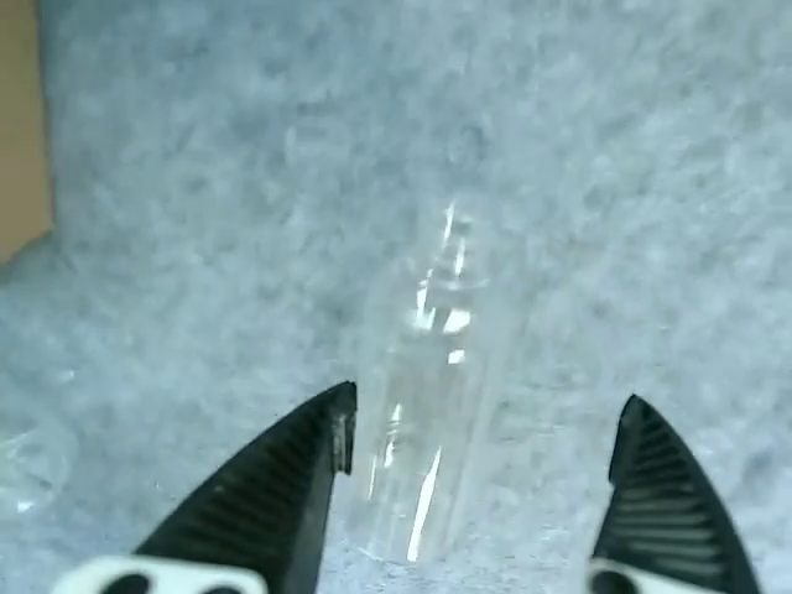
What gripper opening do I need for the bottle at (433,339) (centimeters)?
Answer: about 4.7 centimeters
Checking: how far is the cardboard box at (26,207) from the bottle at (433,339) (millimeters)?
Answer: about 120 millimeters
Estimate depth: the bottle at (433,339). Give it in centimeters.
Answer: about 17.7 centimeters
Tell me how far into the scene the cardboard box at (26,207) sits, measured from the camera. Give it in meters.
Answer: about 0.151 meters
